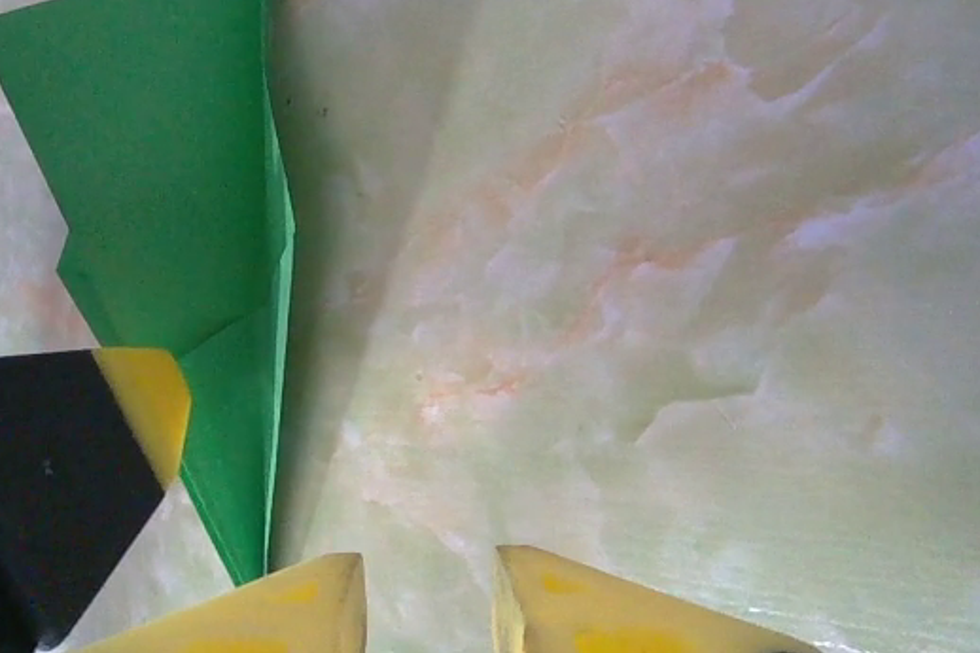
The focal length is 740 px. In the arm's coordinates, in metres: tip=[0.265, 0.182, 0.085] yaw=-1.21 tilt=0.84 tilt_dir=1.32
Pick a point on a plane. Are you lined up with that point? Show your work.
Plane: at (175, 161)
Going straight down, the gripper lands at: (675, 474)
Offset right in the picture ≈ -0.130 m
Offset up in the picture ≈ 0.078 m
Picture right, in the arm's axes = (cos(yaw), sin(yaw)) = (cos(-1.21), sin(-1.21)) = (0.353, -0.936)
Picture up, in the arm's axes = (-sin(yaw), cos(yaw)) = (0.936, 0.353)
Move = offset right × picture right + offset up × picture up = -0.130 × (0.353, -0.936) + 0.078 × (0.936, 0.353) = (0.027, 0.149) m
Target = tip + move = (0.265, 0.182) + (0.027, 0.149) = (0.292, 0.331) m
Distance to move = √(0.027² + 0.149²) = 0.151 m
Lined up (within 0.02 m)? 0.151 ≥ 0.02, so no
